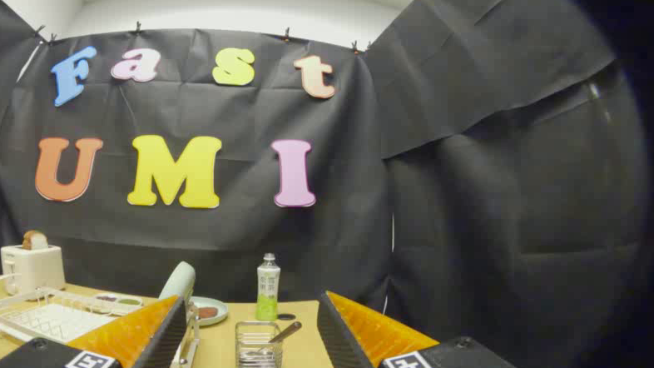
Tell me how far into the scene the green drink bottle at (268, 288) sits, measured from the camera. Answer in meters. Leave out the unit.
0.618
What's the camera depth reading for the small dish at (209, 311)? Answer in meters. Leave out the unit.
0.577
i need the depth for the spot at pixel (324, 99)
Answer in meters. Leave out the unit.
1.190
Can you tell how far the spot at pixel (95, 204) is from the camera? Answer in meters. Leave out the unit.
0.702
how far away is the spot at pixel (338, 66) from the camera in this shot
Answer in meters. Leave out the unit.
1.274
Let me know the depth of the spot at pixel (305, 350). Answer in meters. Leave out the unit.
0.441
